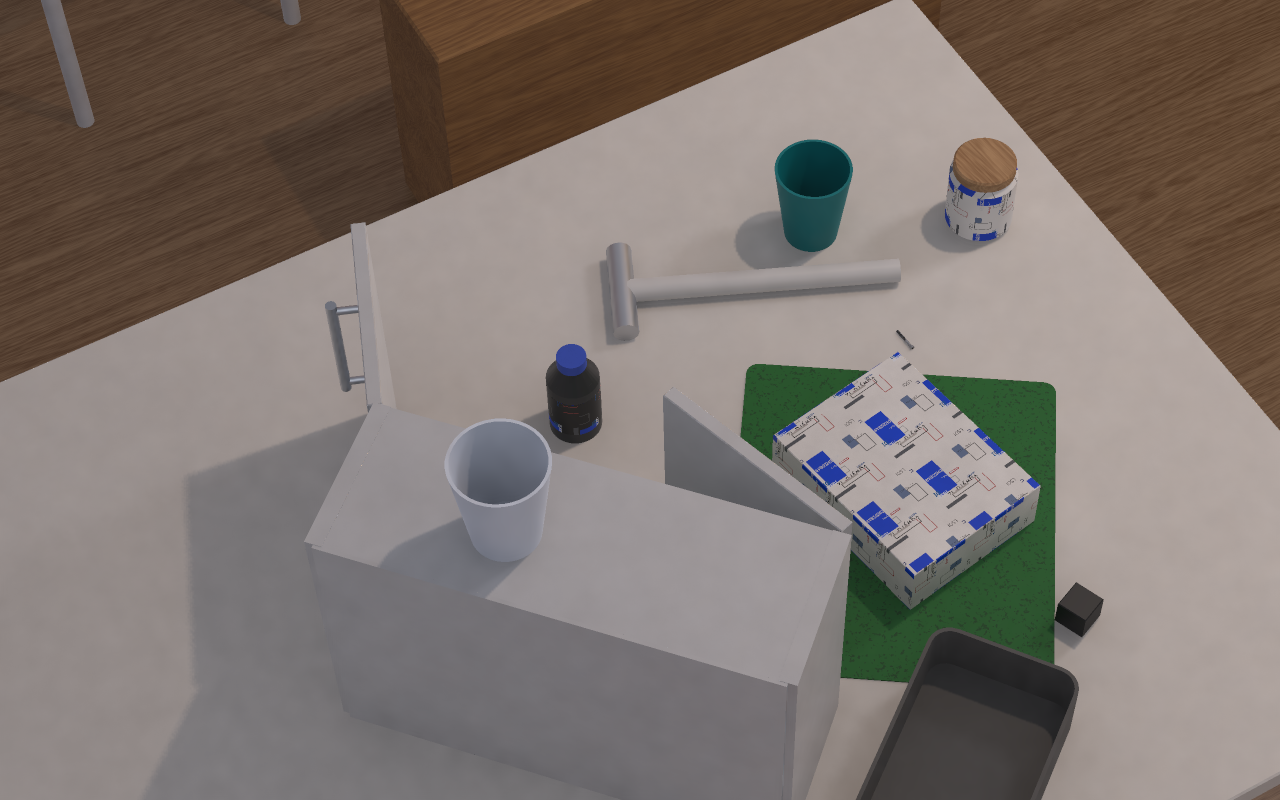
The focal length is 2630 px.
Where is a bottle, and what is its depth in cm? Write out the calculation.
Position in the image: (574, 395)
Endpoints: (547, 395), (600, 391)
Size in the image = √((600 − 547)² + (395 − 391)²) = 53 px
Actual size ≈ 5.3 cm
Distance from the camera = focal length × actual size / size in the image = 2630 × 5.3 / 53 = 263.0 cm
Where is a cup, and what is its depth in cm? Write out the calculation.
Position in the image: (812, 192)
Endpoints: (809, 140), (825, 248)
Size in the image = √((825 − 809)² + (248 − 140)²) = 109 px
Actual size ≈ 11.6 cm
Distance from the camera = focal length × actual size / size in the image = 2630 × 11.6 / 109 = 279.9 cm
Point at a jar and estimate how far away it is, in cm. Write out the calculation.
Position in the image: (981, 189)
Endpoints: (975, 240), (988, 138)
Size in the image = √((988 − 975)² + (240 − 138)²) = 103 px
Actual size ≈ 11.0 cm
Distance from the camera = focal length × actual size / size in the image = 2630 × 11.0 / 103 = 280.9 cm
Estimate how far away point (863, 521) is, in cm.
252.8
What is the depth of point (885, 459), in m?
2.569
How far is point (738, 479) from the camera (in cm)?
232.9
